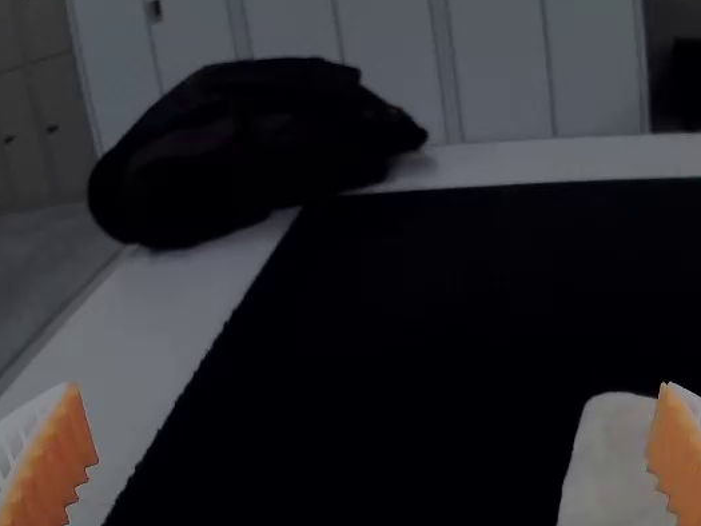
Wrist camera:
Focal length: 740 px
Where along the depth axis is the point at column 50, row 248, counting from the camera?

I'd say 11.5 feet.

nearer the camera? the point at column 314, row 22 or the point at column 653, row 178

the point at column 653, row 178

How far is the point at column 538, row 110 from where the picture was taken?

It's roughly 11.4 feet from the lens.

